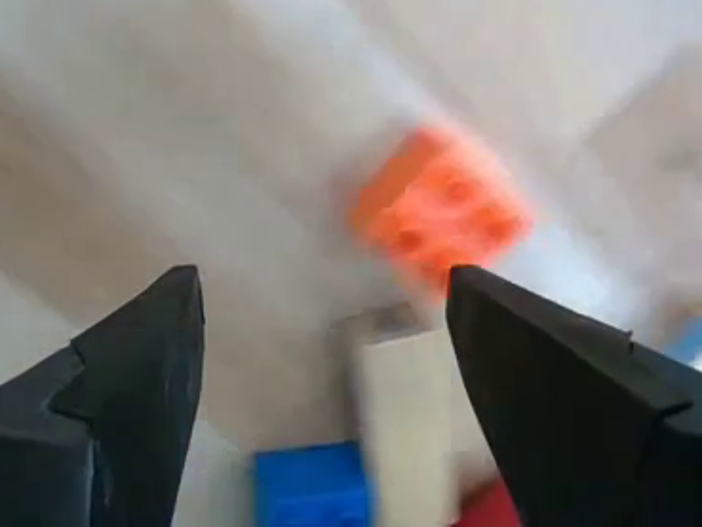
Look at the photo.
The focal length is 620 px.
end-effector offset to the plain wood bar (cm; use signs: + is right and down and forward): [+2.4, +5.6, +4.5]
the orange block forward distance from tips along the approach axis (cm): 4.2
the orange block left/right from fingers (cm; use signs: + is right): +2.9
